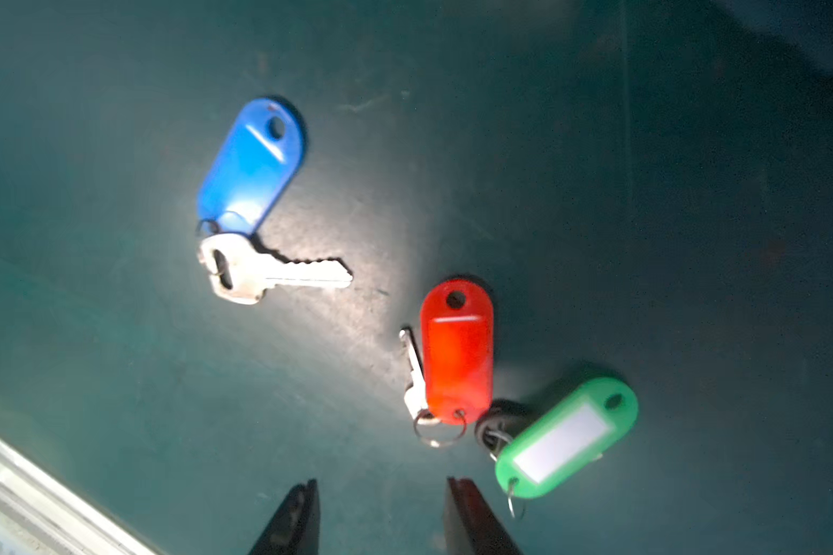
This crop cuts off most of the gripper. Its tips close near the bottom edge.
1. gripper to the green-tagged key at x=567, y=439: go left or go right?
Right.
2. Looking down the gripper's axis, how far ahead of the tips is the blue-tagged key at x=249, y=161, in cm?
5.7 centimetres.
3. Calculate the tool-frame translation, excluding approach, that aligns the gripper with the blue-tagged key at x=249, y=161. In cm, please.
4.4 centimetres to the left, 7.6 centimetres up.
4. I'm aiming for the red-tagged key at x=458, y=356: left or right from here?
Right.
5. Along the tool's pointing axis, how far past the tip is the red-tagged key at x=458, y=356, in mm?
35 millimetres.
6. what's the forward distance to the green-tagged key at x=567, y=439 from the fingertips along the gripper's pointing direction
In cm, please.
2.3 centimetres.
